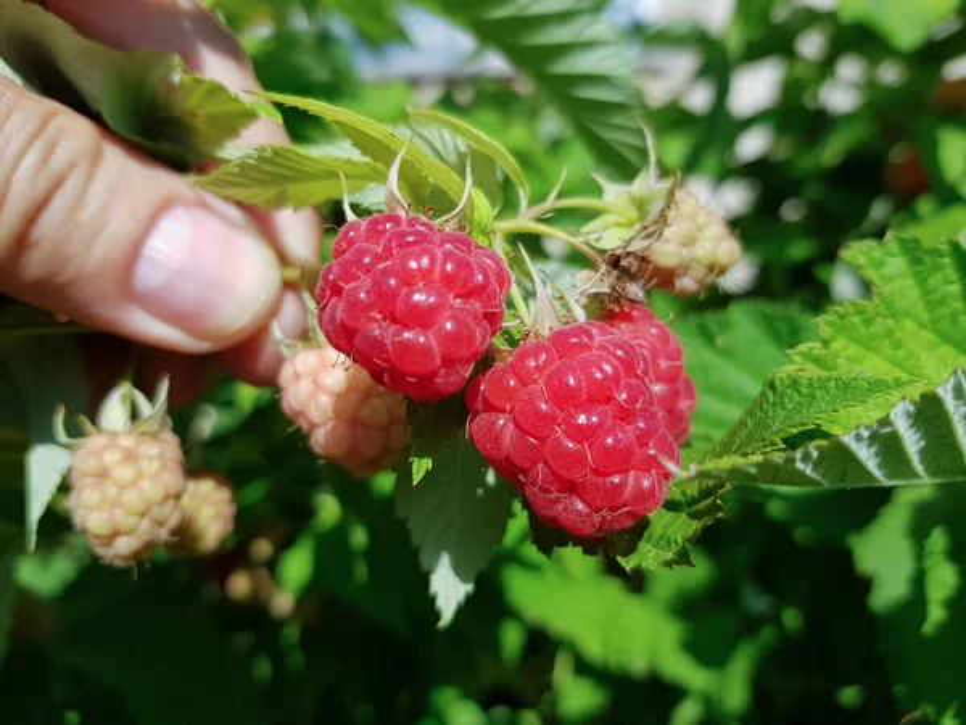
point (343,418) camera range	15.4 cm
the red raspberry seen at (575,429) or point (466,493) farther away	point (466,493)
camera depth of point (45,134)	15.3 cm
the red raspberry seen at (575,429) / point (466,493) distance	2.7 cm
